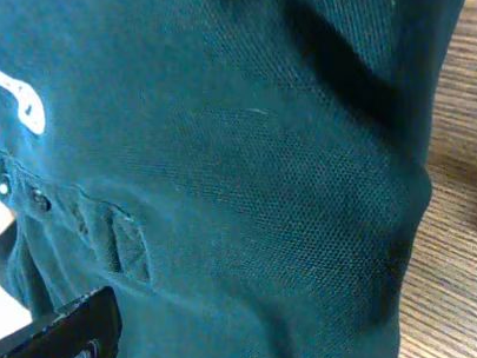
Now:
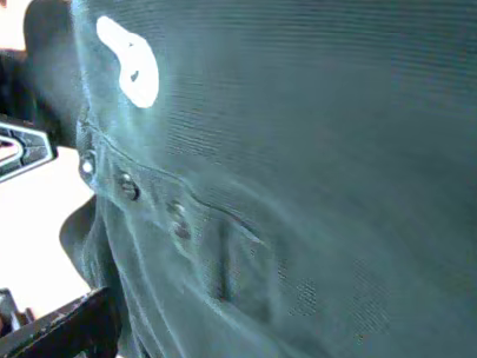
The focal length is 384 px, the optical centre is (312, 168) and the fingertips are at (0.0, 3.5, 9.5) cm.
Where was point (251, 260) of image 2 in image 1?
[130, 236]
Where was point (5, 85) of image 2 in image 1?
out of view
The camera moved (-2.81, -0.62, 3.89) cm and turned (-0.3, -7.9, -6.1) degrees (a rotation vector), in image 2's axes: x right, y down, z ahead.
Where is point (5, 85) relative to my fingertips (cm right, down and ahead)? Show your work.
Match in image 1: out of view, so can't triangulate
Depth ≈ 24.4 cm
Right of the camera ≈ -19.8 cm
Down from the camera ≈ -5.3 cm
From the fingertips = (right, down, depth) − fingertips = (-19.8, -5.3, 24.4) − (0.0, 3.5, 9.5) = (-19.8, -8.8, 14.9) cm
Is that point where the fingertips would close? no
